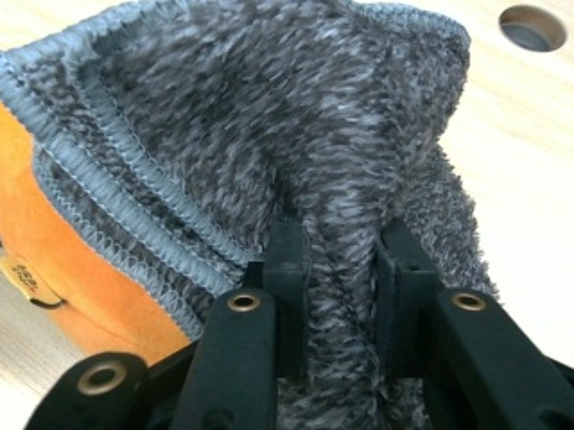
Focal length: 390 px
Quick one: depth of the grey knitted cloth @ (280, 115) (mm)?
About 89 millimetres.
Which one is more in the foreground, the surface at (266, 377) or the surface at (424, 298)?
The surface at (266, 377).
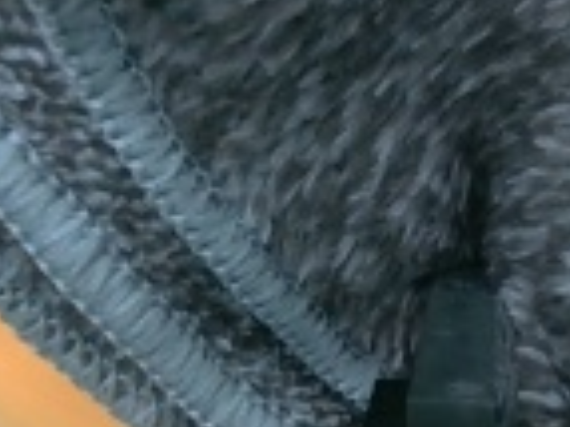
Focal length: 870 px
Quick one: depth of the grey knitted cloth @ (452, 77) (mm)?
About 89 millimetres.
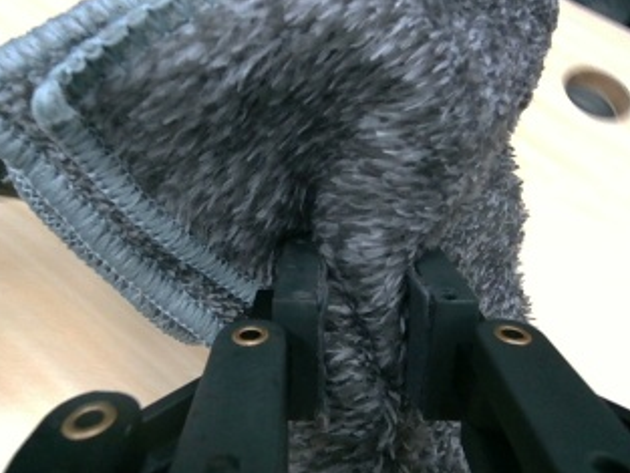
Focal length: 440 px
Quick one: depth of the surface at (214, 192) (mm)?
About 81 millimetres.
